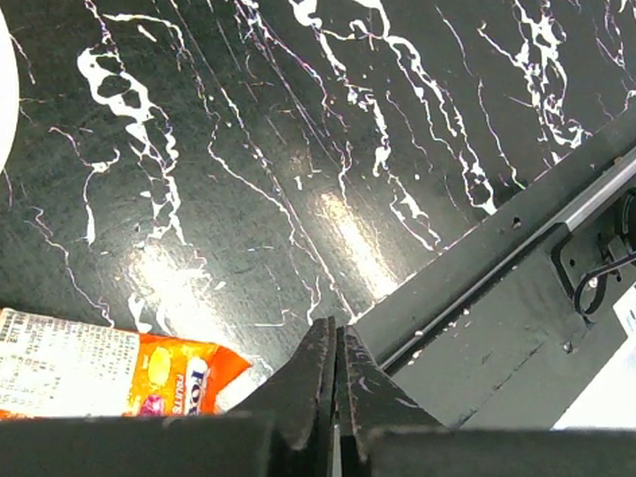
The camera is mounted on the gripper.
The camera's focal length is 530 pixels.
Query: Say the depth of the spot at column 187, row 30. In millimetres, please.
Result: around 300 mm
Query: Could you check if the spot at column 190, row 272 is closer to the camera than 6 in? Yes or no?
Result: no
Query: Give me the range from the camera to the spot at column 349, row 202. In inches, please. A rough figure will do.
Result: around 13 in
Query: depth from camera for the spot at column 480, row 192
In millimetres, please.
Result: around 376 mm
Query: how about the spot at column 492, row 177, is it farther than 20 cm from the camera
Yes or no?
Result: yes
